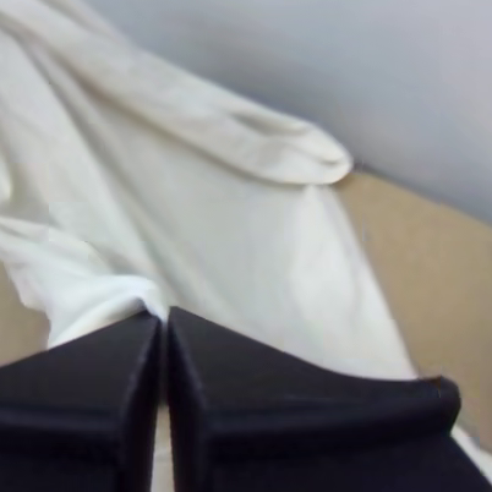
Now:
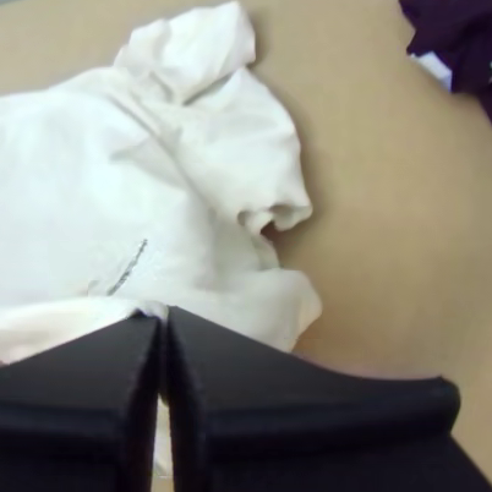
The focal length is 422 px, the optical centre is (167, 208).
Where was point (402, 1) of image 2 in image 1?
out of view
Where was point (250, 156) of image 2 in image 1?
hidden
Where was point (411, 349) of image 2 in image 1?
out of view
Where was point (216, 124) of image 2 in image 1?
hidden
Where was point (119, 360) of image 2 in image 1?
on the gripper
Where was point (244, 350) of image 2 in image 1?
on the gripper
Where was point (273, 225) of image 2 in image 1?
out of view
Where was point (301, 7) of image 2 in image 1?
[457, 284]
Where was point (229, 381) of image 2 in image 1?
on the gripper
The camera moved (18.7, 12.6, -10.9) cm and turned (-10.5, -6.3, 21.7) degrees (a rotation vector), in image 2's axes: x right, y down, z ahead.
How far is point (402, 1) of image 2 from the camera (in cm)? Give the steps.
Match in image 1: out of view, so can't triangulate
Estimated depth: about 38.0 cm
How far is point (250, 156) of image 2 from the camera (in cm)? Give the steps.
Match in image 1: hidden, so can't triangulate
Estimated depth: about 37.1 cm
